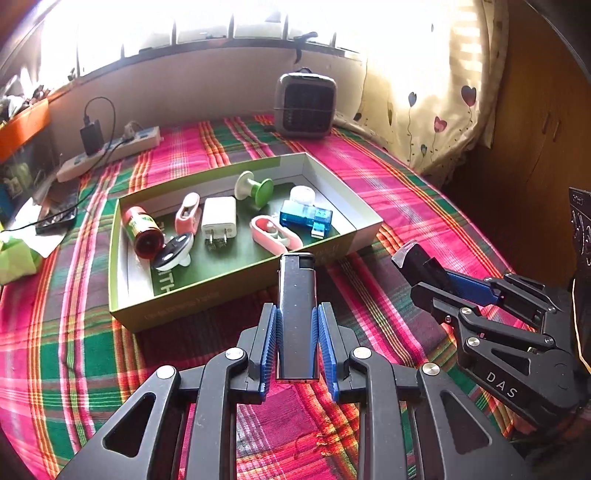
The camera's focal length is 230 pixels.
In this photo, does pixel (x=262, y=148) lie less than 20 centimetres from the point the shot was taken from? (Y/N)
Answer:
N.
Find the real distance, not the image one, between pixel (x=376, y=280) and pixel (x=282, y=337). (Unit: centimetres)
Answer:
12.3 centimetres.
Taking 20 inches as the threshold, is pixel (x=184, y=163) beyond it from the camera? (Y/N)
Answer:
N.
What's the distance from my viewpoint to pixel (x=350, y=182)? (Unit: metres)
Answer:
0.315 metres.
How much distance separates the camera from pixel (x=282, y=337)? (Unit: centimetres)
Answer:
11.2 centimetres.
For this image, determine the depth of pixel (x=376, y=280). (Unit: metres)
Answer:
0.202 metres.
